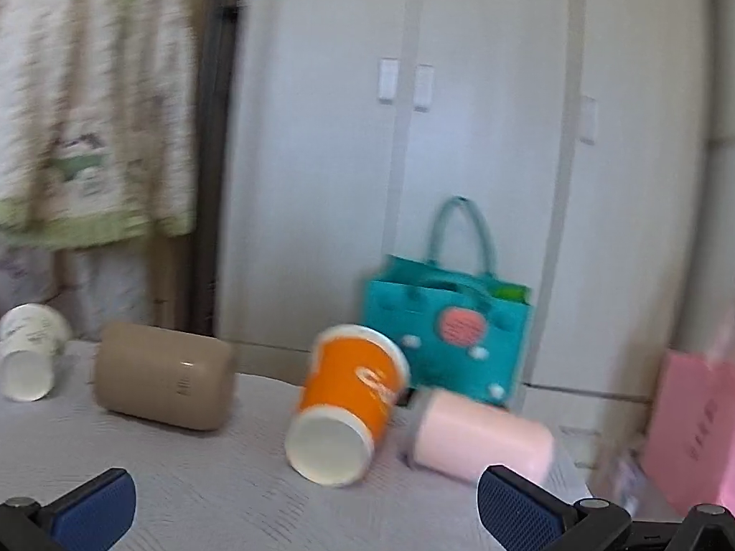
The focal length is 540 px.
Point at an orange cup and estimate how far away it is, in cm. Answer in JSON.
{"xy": [359, 374], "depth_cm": 41.0}
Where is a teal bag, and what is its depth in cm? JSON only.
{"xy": [459, 328], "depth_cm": 88.6}
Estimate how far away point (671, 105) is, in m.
0.879
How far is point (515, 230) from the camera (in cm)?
102.7
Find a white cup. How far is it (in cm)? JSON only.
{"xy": [32, 335], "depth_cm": 43.5}
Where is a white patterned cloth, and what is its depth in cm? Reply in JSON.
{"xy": [232, 536], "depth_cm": 31.0}
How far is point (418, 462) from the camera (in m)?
0.400
